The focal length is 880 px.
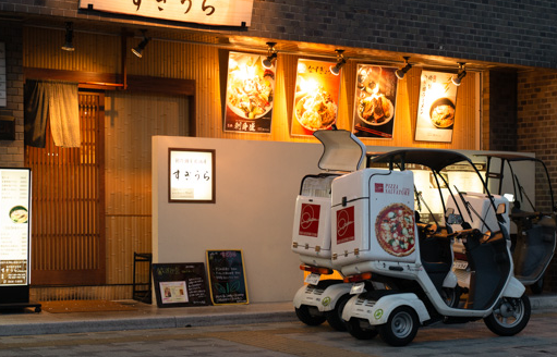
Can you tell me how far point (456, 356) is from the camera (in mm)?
9863

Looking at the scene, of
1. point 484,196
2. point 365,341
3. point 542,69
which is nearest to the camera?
point 365,341

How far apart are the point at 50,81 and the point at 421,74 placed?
677 cm

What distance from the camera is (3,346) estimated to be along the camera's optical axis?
33.1 ft

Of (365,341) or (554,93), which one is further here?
(554,93)

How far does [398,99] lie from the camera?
53.5ft

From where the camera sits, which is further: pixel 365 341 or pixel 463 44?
pixel 463 44

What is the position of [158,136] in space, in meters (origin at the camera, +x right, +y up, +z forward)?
(-1.82, 0.64, 13.44)

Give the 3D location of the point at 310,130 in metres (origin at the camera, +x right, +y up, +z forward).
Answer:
(0.55, 0.85, 15.43)

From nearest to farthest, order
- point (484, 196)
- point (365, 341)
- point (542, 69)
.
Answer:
point (365, 341), point (484, 196), point (542, 69)

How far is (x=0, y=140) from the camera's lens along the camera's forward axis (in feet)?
41.0

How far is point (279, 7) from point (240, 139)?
227 centimetres

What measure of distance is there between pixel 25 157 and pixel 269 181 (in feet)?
12.6

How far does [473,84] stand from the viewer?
17042 millimetres

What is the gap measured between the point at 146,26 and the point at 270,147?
3032 millimetres

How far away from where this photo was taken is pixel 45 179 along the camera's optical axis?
13.8 meters

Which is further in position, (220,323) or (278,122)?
(278,122)

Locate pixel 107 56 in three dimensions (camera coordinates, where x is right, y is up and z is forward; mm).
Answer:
(-2727, 1954, 14084)

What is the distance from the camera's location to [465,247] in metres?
11.4

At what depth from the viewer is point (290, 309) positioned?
13221mm

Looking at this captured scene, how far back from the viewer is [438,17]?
584 inches

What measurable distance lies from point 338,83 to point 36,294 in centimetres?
619

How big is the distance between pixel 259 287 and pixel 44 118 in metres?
4.27
